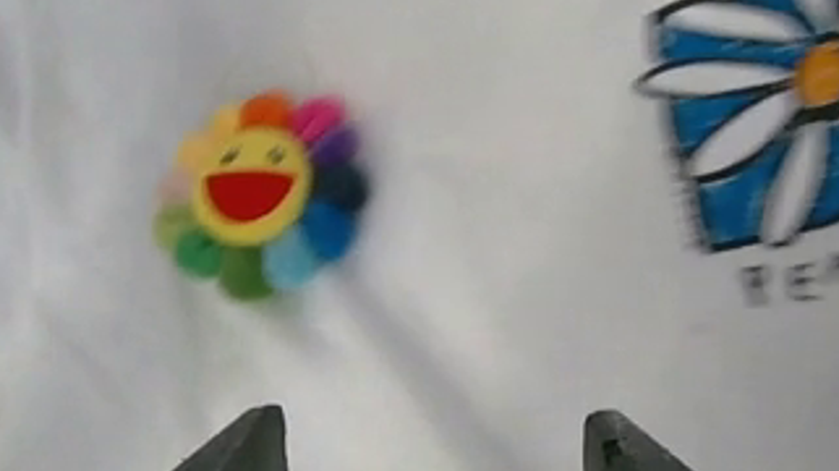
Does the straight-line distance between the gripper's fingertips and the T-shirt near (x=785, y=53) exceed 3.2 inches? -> yes
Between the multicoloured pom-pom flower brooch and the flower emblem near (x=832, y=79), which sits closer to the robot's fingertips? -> the flower emblem
